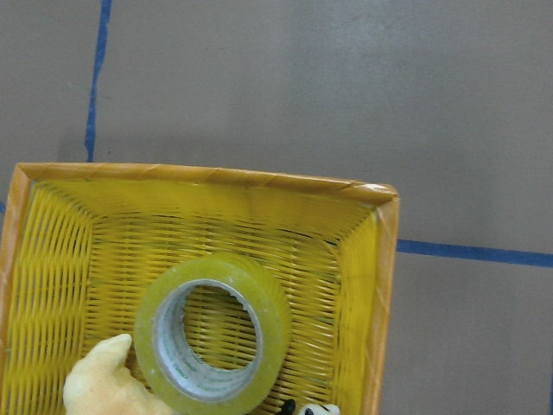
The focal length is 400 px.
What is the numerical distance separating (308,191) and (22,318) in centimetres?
24.1

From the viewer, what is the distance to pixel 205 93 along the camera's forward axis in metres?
0.354

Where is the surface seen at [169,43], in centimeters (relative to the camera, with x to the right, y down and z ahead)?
(-9.7, -14.7, 36.1)

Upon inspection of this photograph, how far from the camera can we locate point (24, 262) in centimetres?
30.8

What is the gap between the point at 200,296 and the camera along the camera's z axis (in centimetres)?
33.4

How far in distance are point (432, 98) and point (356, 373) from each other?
22.1 centimetres

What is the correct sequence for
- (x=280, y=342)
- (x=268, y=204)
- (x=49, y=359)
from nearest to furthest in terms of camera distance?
1. (x=280, y=342)
2. (x=268, y=204)
3. (x=49, y=359)

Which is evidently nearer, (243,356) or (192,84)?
(243,356)

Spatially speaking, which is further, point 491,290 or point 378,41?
point 378,41

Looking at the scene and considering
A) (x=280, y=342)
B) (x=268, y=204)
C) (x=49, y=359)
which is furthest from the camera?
(x=49, y=359)

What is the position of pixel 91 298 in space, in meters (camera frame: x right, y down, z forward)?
(-0.165, 0.082, 0.353)

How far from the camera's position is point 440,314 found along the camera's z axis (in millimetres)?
315

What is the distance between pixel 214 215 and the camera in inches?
13.03

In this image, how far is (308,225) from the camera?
315 millimetres

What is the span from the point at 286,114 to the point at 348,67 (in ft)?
0.214

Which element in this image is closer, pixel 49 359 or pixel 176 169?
pixel 176 169

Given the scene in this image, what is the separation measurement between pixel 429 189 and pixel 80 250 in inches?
11.73

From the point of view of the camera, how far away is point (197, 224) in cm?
33.7

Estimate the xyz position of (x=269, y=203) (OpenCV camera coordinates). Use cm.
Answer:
(-0.6, -0.2, 29.6)

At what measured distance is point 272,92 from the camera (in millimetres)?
345

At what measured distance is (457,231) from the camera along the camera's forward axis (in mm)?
317

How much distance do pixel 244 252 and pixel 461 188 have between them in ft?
0.601

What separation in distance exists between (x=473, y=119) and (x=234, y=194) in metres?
0.200
